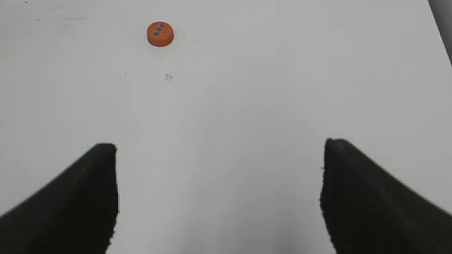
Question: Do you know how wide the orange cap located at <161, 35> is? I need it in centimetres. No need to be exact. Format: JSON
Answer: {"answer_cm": 3}

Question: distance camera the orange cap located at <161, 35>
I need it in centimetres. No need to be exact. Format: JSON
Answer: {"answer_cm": 43}

